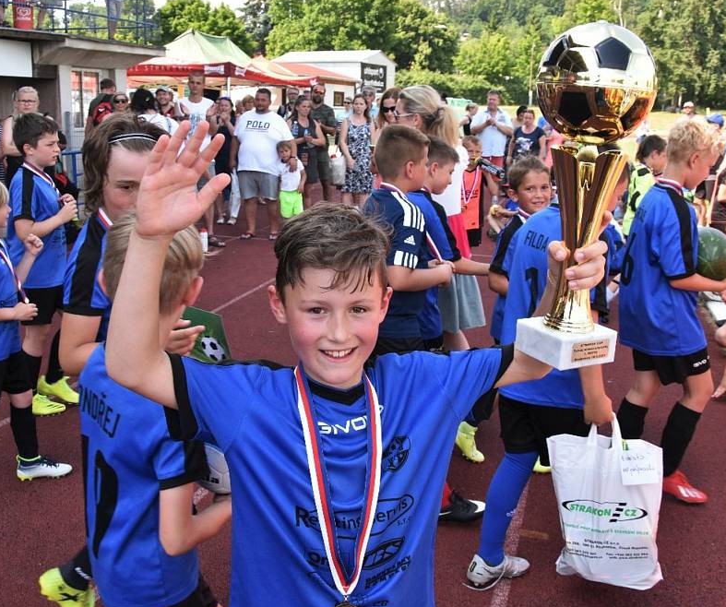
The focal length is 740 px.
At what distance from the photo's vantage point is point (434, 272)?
366 cm

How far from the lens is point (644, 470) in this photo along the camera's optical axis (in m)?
2.92

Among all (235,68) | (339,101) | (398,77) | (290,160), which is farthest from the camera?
(398,77)

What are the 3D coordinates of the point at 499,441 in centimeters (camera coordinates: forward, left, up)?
(490, -90, -91)

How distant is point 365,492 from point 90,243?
1.63m

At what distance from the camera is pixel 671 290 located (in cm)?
393

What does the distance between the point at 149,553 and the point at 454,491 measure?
2.48 metres

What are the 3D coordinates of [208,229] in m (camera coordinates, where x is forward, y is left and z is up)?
(10.90, 2.28, 1.09)

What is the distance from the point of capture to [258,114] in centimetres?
1091

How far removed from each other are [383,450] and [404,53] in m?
72.1

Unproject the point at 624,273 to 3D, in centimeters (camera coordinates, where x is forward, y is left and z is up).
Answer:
(418, -148, 17)

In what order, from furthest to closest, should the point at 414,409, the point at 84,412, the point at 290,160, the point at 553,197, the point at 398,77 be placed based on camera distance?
the point at 398,77 → the point at 290,160 → the point at 553,197 → the point at 84,412 → the point at 414,409

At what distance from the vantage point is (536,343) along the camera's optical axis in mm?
1700

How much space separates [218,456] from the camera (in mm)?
1942

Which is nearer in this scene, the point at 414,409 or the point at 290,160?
the point at 414,409

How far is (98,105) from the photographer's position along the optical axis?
9605mm

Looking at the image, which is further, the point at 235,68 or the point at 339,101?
the point at 339,101

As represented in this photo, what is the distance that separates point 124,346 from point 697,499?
3.71 meters

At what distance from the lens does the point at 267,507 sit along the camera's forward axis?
1.62m

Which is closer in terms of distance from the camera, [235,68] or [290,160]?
[290,160]

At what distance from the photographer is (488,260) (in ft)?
35.0

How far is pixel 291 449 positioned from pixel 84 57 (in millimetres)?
15073

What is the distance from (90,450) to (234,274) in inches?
293
